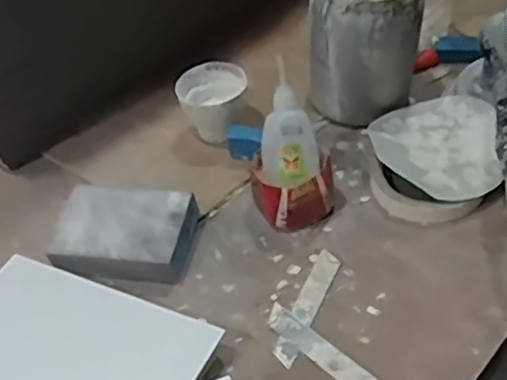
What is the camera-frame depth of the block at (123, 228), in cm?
50.7
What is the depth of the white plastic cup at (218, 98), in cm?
58.9
